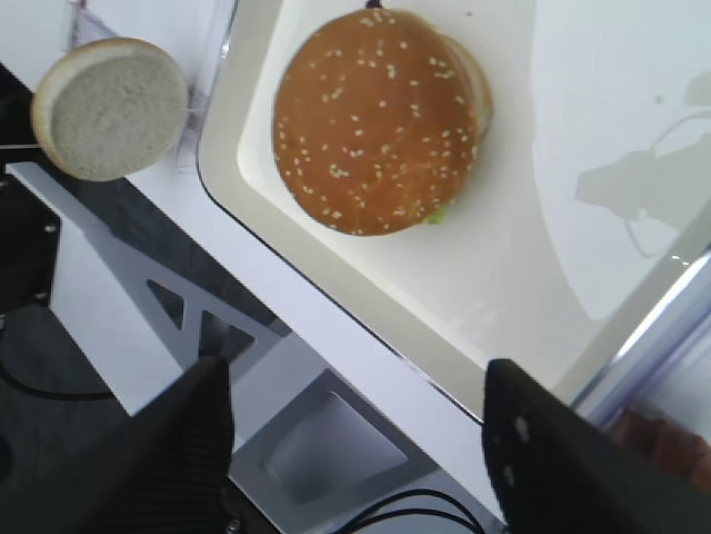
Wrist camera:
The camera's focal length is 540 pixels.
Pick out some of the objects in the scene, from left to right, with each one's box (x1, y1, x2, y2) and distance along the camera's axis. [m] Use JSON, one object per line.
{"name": "white tray", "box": [199, 0, 711, 413], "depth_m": 0.225}
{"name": "hamburger", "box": [272, 9, 492, 236], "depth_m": 0.205}

